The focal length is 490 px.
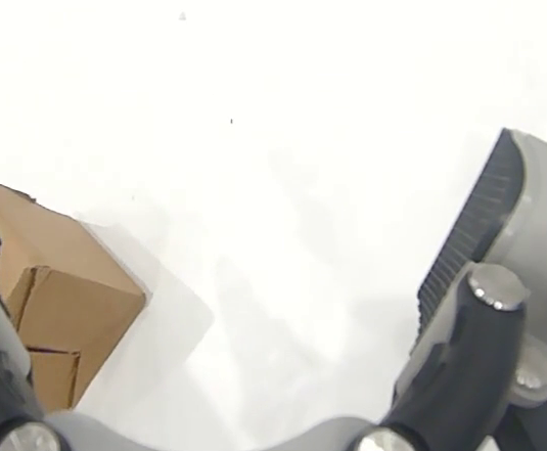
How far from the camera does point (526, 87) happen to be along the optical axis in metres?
0.24

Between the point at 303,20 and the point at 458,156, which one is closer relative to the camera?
the point at 458,156

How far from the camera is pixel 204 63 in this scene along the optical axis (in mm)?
313

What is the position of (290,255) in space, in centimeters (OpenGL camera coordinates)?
(1.2, -1.4, -25.4)

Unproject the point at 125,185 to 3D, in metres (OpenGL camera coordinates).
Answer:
(-0.089, 0.025, -0.306)

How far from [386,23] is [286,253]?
14.1cm

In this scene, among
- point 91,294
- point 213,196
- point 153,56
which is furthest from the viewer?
point 153,56

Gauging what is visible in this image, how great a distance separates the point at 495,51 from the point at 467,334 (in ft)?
0.70

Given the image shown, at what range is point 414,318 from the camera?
226 millimetres

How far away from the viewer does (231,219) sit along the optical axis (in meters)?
0.27

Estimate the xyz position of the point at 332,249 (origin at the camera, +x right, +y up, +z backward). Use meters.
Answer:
(0.031, -0.010, -0.247)

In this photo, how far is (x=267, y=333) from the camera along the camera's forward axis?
24.6cm

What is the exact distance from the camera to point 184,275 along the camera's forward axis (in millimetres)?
271

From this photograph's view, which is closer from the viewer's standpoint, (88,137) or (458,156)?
(458,156)

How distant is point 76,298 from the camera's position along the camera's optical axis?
225 millimetres

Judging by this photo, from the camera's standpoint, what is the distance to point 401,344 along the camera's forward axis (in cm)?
22.5

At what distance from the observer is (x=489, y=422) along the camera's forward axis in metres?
0.07

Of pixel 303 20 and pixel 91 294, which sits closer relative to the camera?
pixel 91 294

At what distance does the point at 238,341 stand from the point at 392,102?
0.14 m

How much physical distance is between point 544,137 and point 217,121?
6.53 inches

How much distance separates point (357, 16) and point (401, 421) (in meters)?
0.26

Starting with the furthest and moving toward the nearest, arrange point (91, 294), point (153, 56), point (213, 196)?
point (153, 56) → point (213, 196) → point (91, 294)

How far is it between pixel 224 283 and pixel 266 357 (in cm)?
4.1
